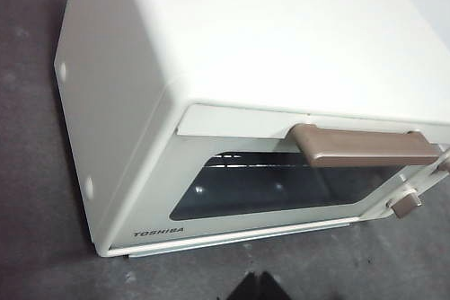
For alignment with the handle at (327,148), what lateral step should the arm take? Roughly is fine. 4 centimeters to the right
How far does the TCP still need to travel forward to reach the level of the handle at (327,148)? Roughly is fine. 13 centimeters
